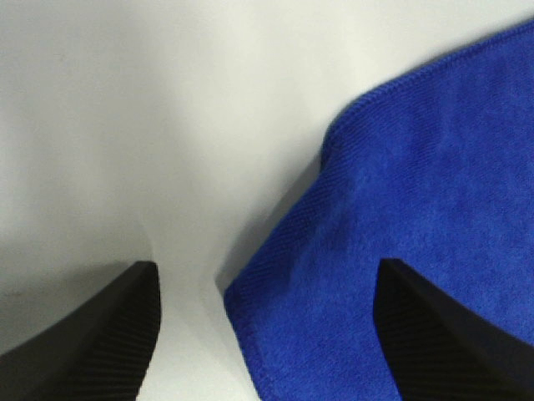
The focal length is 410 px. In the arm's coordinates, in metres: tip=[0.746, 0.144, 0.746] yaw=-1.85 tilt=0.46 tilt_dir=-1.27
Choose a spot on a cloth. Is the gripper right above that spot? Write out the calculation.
Cloth: pixel (400, 225)
Going straight down, the gripper lands at: (246, 274)
Offset right in the picture ≈ 0.064 m
Offset up in the picture ≈ 0.011 m
Picture right, in the arm's axes = (cos(yaw), sin(yaw)) = (cos(-1.85), sin(-1.85)) = (-0.276, -0.961)
Picture up, in the arm's axes = (-sin(yaw), cos(yaw)) = (0.961, -0.276)
Move = offset right * picture right + offset up * picture up = 0.064 * (-0.276, -0.961) + 0.011 * (0.961, -0.276) = (-0.007, -0.065) m
Target = tip + move = (0.746, 0.144) + (-0.007, -0.065) = (0.739, 0.079) m
Length of the move = sqrt((-0.007)^2 + (-0.065)^2) = 0.065 m
Lined up (within 0.02 m)? 0.065 >= 0.02, so no
